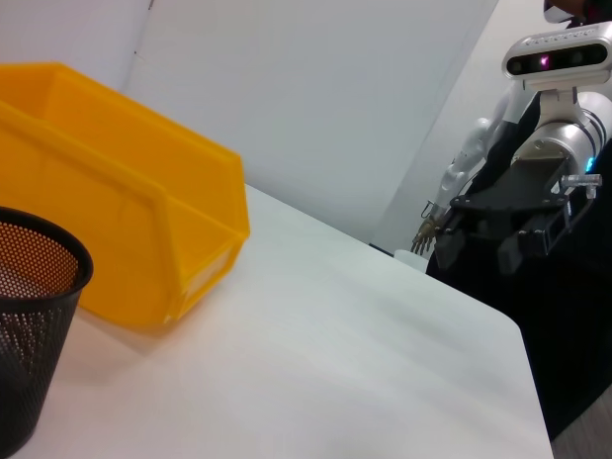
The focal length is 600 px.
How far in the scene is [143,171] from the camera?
20.48 inches

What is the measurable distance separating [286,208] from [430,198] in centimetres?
201.2

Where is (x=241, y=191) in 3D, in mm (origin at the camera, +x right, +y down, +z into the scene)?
(-54, -32, 509)

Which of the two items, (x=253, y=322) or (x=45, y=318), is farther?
(x=253, y=322)

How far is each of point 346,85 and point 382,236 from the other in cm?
210.7

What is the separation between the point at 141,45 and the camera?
2.620 feet

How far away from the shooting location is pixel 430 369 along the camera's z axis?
57.2 cm

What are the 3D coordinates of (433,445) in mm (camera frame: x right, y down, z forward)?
(98, 166, 467)

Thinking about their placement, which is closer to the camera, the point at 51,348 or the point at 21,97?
the point at 51,348

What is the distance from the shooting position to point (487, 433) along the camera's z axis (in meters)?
0.52

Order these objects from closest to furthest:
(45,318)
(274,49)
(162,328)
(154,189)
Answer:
(45,318) < (154,189) < (162,328) < (274,49)

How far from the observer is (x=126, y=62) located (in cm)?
79.5

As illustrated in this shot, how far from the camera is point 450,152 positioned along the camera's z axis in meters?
2.63

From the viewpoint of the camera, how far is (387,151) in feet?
2.63

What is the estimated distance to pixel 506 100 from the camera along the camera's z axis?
2173 millimetres

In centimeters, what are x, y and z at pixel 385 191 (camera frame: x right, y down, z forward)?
(10.7, -5.2, 81.9)

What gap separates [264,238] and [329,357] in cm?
20.6

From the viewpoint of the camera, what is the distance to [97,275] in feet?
1.36

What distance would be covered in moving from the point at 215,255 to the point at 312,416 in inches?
5.47

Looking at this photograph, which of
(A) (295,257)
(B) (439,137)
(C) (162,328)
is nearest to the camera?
(C) (162,328)

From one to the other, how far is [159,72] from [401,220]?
209.3cm

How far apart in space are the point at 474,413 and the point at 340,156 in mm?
392

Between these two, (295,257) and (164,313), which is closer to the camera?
(164,313)
